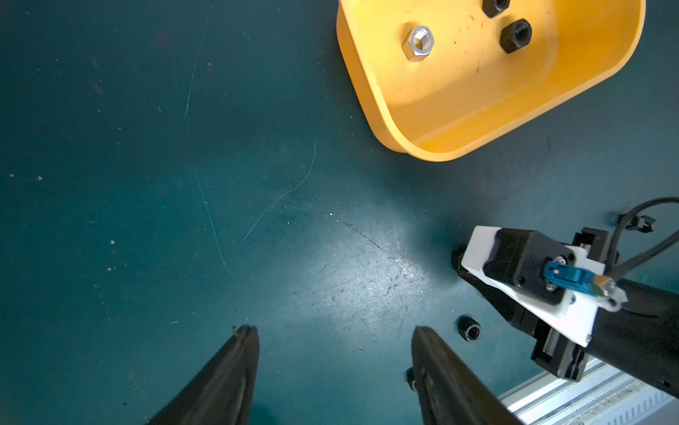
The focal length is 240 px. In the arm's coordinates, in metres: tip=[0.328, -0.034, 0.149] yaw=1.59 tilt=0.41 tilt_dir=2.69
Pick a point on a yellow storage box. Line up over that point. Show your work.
Yellow storage box: pixel (459, 109)
Spot straight below the gripper: (308, 245)
Gap right in the picture ≈ 0.155 m
Gap up in the picture ≈ 0.124 m
Picture right, in the arm's axes = (cos(yaw), sin(yaw)) = (cos(1.59), sin(1.59)) = (-0.019, 1.000)
Picture up, in the arm's axes = (-sin(yaw), cos(yaw)) = (-1.000, -0.019)
Move = gap right × picture right + gap up × picture up = 0.155 × (-0.019, 1.000) + 0.124 × (-1.000, -0.019) = (-0.127, 0.153) m
Target = tip + move = (0.328, -0.034) + (-0.127, 0.153) = (0.201, 0.119) m
Length of the move = √((-0.127)² + 0.153²) = 0.199 m
Lined up to begin with (within 0.02 m)? 0.199 ≥ 0.02, so no
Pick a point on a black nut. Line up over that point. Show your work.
Black nut: pixel (470, 328)
Spot straight below the gripper: (308, 245)
Gap right in the picture ≈ 0.178 m
Gap up in the picture ≈ -0.097 m
Picture right, in the arm's axes = (cos(yaw), sin(yaw)) = (cos(1.59), sin(1.59)) = (-0.019, 1.000)
Picture up, in the arm's axes = (-sin(yaw), cos(yaw)) = (-1.000, -0.019)
Move = gap right × picture right + gap up × picture up = 0.178 × (-0.019, 1.000) + (-0.097) × (-1.000, -0.019) = (0.094, 0.180) m
Target = tip + move = (0.328, -0.034) + (0.094, 0.180) = (0.422, 0.146) m
Length of the move = √(0.094² + 0.180²) = 0.203 m
Lined up to begin with (within 0.02 m)? 0.203 ≥ 0.02, so no
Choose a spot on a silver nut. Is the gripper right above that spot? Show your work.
Silver nut: pixel (418, 41)
Spot straight below the gripper: (308, 245)
Gap right in the picture ≈ 0.106 m
Gap up in the picture ≈ 0.179 m
Picture right, in the arm's axes = (cos(yaw), sin(yaw)) = (cos(1.59), sin(1.59)) = (-0.019, 1.000)
Picture up, in the arm's axes = (-sin(yaw), cos(yaw)) = (-1.000, -0.019)
Move = gap right × picture right + gap up × picture up = 0.106 × (-0.019, 1.000) + 0.179 × (-1.000, -0.019) = (-0.181, 0.103) m
Target = tip + move = (0.328, -0.034) + (-0.181, 0.103) = (0.147, 0.069) m
Length of the move = √((-0.181)² + 0.103²) = 0.208 m
Lined up (within 0.02 m)? 0.208 ≥ 0.02, so no
